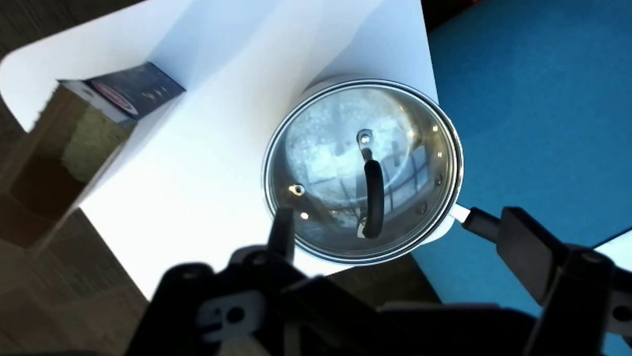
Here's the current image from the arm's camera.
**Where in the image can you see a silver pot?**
(441, 207)

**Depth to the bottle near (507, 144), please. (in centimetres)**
no bottle visible

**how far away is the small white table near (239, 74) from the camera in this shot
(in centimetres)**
roughly 38.1 cm

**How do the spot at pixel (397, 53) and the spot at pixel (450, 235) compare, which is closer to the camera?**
the spot at pixel (397, 53)

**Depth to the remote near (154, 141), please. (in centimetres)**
no remote in view

